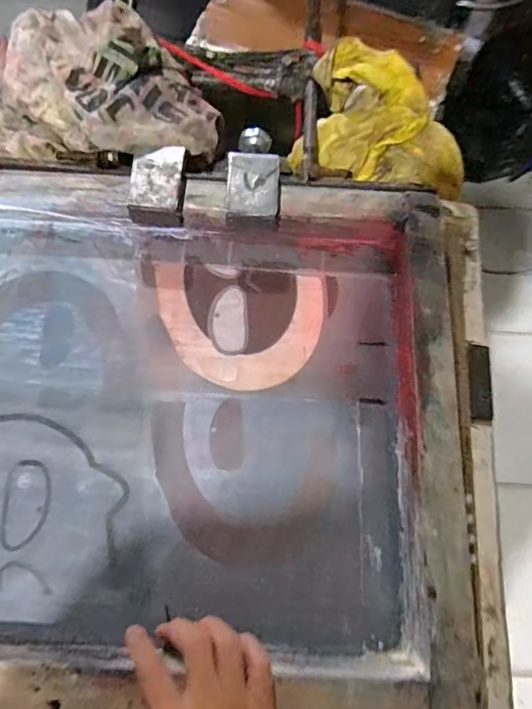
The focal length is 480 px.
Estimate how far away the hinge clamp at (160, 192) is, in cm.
49.8
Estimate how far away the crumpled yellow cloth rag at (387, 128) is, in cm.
54.8
